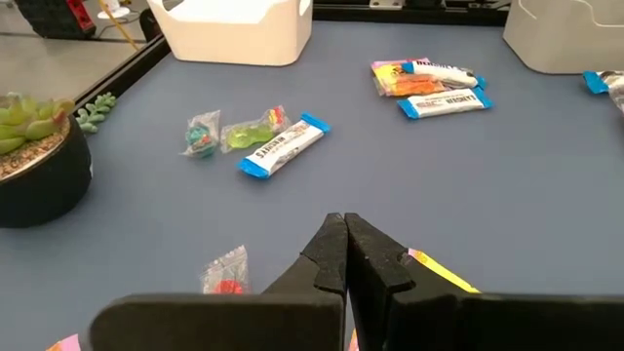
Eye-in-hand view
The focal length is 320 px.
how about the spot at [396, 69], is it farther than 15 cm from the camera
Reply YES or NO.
YES

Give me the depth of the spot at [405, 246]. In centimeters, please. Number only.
21.7

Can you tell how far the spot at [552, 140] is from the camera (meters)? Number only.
0.284

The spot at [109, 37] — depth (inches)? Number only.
104.0

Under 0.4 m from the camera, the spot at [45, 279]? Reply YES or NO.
YES

